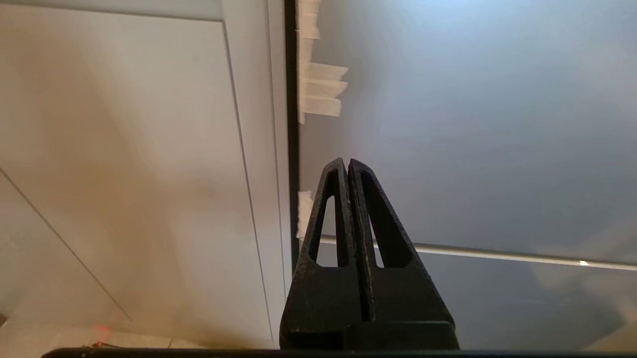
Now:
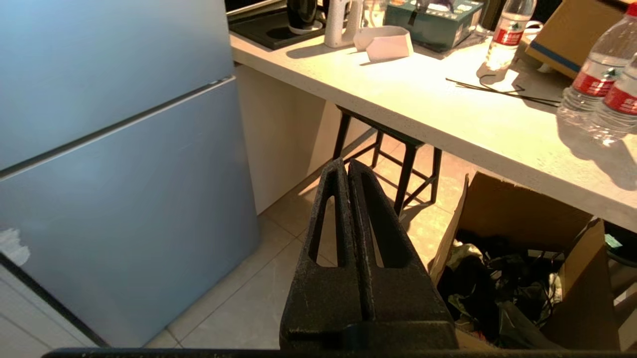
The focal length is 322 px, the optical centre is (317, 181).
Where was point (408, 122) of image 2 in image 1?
out of view
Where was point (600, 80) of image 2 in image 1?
out of view
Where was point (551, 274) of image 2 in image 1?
out of view
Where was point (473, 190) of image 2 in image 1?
out of view
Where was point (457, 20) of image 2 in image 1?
out of view
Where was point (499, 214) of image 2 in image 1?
out of view
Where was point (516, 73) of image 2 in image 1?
out of view
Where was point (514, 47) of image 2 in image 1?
out of view
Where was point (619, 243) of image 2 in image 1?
out of view
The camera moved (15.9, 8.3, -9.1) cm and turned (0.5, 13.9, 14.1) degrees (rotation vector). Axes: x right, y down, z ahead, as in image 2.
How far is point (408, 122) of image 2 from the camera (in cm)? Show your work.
In image 1: out of view, so can't triangulate
Depth by eye ≈ 62.6 cm
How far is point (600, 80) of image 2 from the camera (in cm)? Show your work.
In image 1: out of view, so can't triangulate
Depth by eye ≈ 55.9 cm
